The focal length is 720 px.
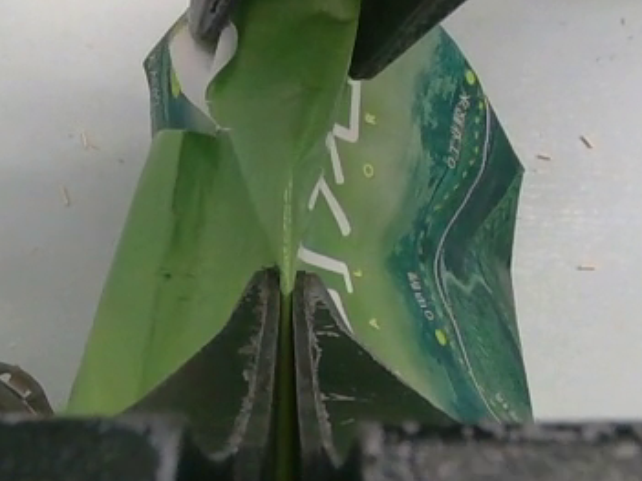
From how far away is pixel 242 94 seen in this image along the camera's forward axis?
0.165 m

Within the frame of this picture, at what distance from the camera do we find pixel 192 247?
177 millimetres

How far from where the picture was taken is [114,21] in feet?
1.195

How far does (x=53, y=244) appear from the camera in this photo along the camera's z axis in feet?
1.131

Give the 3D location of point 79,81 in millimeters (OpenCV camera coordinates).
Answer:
(-125, -82, 359)

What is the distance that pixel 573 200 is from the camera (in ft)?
1.125

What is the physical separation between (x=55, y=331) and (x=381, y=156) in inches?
8.06

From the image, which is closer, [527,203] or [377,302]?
[377,302]

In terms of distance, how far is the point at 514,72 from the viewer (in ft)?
1.162

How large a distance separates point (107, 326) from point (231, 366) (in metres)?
0.103

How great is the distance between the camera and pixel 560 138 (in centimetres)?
34.8

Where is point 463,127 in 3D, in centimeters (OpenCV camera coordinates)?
(4.9, -3.9, 24.7)

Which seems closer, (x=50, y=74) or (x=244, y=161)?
(x=244, y=161)

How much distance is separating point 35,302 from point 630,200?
0.288m

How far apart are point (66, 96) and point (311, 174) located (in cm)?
24.0

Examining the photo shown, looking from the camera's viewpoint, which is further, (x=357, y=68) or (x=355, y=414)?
(x=357, y=68)

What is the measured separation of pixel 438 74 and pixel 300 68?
8.1 centimetres

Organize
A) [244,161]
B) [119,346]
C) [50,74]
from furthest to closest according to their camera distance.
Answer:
[50,74] > [119,346] > [244,161]

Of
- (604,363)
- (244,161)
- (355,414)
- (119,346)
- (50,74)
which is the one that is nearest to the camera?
(355,414)

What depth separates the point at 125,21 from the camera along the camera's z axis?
36.4 cm

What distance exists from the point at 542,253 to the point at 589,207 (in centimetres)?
3.2

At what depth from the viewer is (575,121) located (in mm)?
350

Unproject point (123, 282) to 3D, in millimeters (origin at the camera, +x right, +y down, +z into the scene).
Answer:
(-54, 11, 193)
